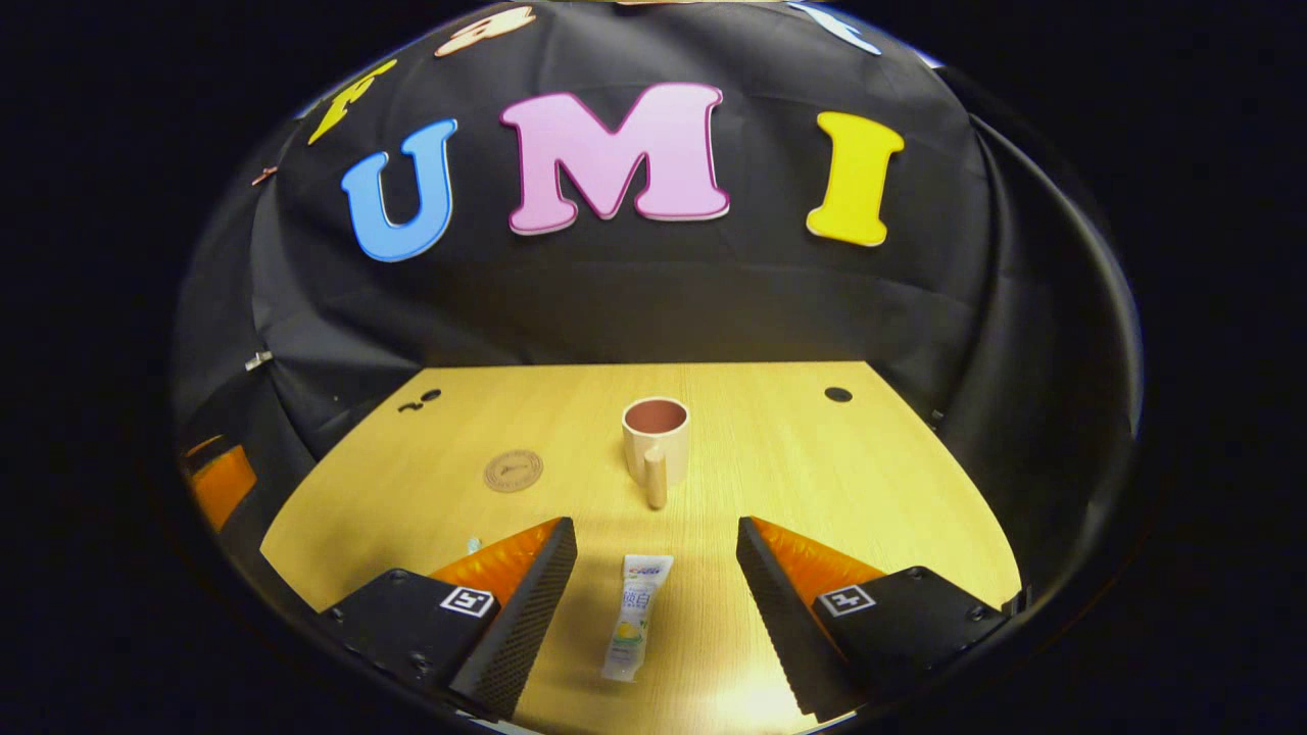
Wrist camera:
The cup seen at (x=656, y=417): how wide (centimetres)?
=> 7.1 cm.
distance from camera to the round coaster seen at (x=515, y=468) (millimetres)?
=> 428 mm.
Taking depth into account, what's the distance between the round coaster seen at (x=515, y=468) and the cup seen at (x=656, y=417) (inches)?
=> 8.8 in.
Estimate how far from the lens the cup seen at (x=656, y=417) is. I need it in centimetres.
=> 41.1 cm.
